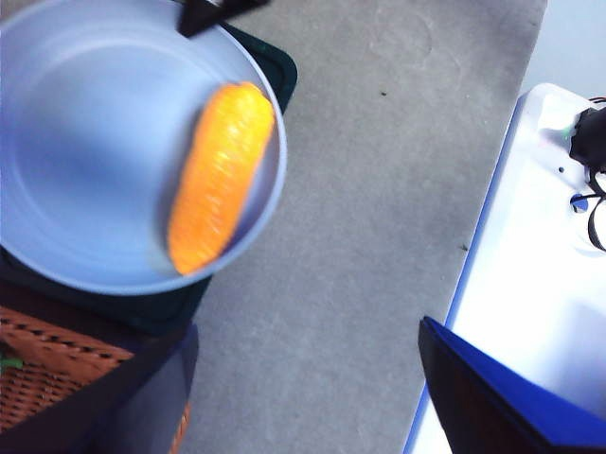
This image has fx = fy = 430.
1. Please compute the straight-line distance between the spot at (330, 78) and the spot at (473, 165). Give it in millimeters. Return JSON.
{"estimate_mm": 160}
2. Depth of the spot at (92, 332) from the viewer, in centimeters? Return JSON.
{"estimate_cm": 33.5}
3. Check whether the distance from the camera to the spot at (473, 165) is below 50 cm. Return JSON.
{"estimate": true}
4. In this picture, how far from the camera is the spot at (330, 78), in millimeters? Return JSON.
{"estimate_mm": 402}
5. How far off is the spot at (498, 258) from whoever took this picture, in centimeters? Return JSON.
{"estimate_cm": 40.5}
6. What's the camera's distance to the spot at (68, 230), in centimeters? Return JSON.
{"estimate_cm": 28.7}
